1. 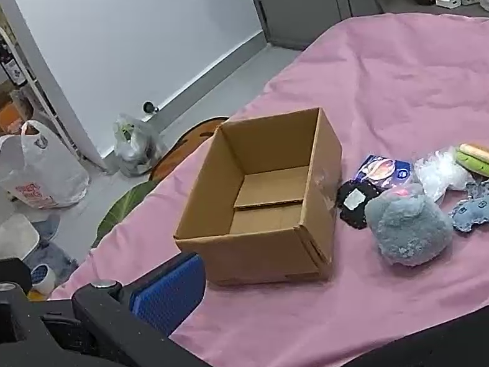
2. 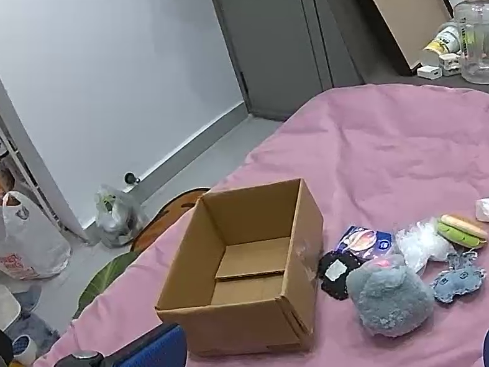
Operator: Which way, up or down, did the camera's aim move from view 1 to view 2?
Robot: up
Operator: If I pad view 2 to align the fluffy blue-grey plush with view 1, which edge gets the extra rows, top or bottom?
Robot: bottom
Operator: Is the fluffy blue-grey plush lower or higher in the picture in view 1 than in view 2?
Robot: higher
